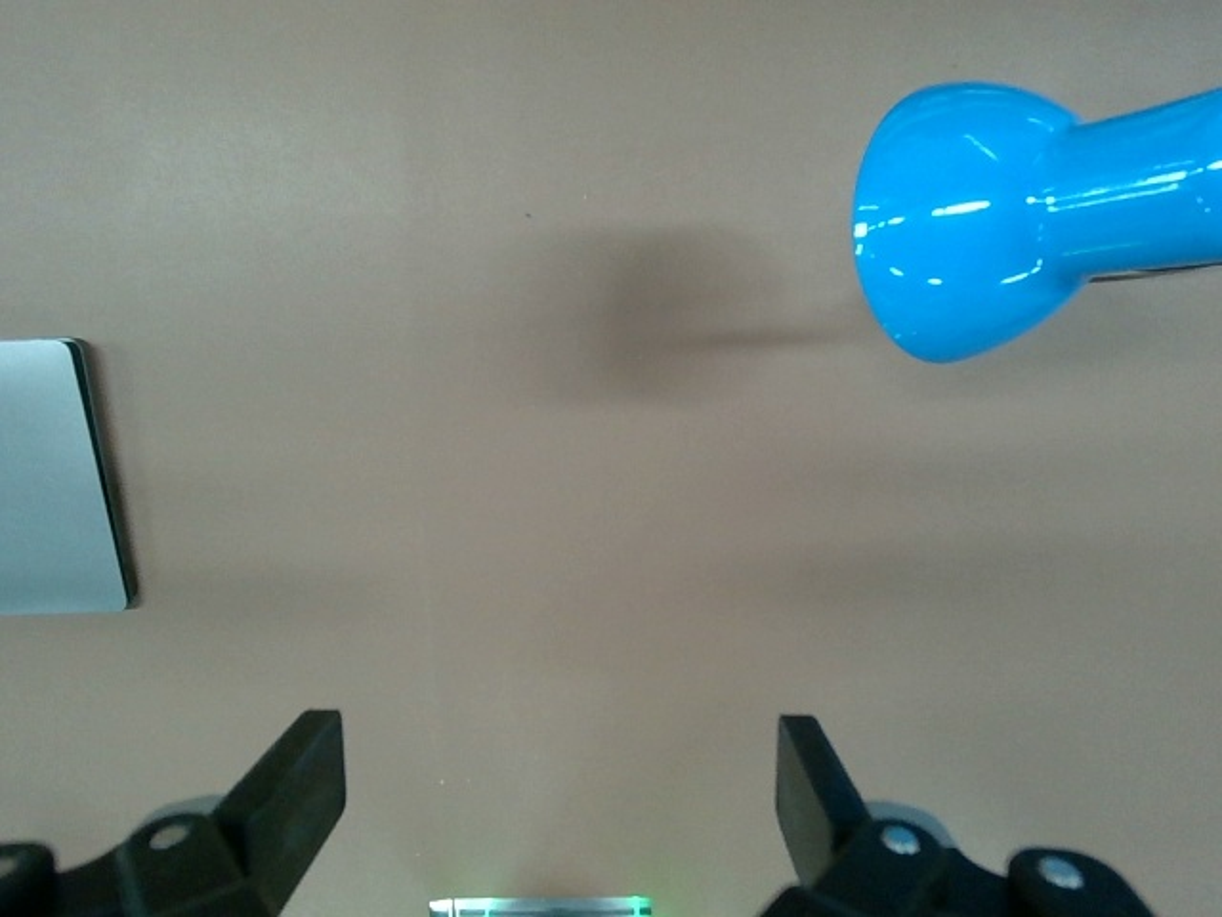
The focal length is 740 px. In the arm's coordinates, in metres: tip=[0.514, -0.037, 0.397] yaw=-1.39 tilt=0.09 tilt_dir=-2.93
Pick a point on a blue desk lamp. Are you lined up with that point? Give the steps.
Blue desk lamp: at (995, 201)
Where the gripper would land: (594, 431)
Error right in the image ≈ 0.155 m
Error up in the image ≈ 0.128 m
Image right, in the arm's axes = (cos(yaw), sin(yaw)) = (cos(-1.39), sin(-1.39)) = (0.180, -0.984)
Image up, in the arm's axes = (-sin(yaw), cos(yaw)) = (0.984, 0.180)
Move = error right × image right + error up × image up = 0.155 × (0.180, -0.984) + 0.128 × (0.984, 0.180) = (0.154, -0.129) m
Goal = tip + move = (0.514, -0.037) + (0.154, -0.129) = (0.668, -0.166) m
Distance to move = √(0.154² + (-0.129)²) = 0.201 m
Lined up (within 0.02 m)? 0.201 ≥ 0.02, so no
